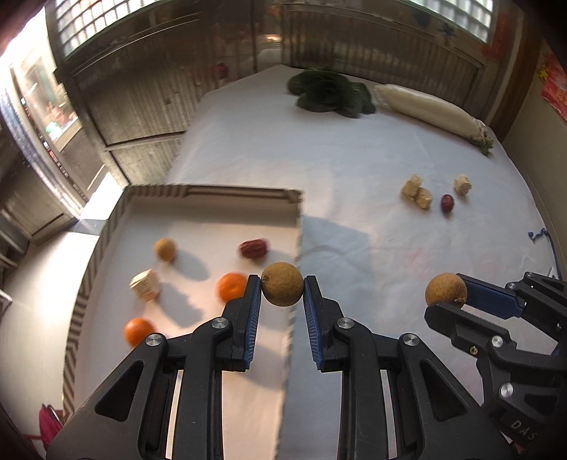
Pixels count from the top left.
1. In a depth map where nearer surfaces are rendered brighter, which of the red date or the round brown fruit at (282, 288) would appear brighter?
the round brown fruit
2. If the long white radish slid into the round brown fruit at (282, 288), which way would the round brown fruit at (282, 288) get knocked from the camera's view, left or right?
left
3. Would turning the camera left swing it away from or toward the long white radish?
away from
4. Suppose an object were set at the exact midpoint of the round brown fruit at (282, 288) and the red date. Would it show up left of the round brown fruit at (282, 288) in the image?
no
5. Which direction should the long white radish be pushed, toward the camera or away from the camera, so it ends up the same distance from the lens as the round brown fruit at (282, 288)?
toward the camera
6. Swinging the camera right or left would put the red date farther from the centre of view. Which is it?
left
